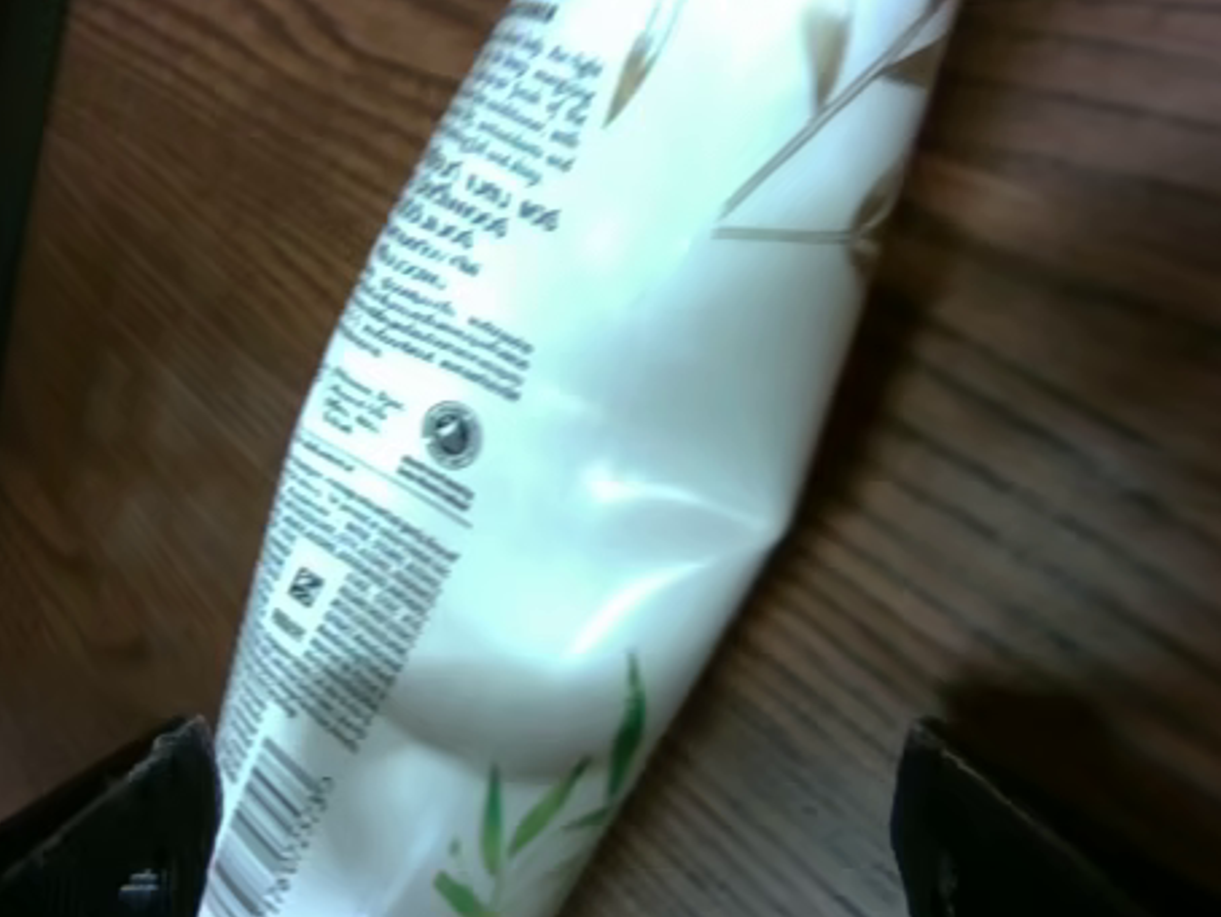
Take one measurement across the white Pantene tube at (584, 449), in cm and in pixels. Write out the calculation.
Physical size ≈ 6.1 cm
Edges: (324, 362), (788, 517)
Size in pixels = √((788 − 324)² + (517 − 362)²) = 489 px
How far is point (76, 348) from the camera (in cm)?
23.9
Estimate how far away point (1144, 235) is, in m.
0.092
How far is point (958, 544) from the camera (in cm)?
10.3
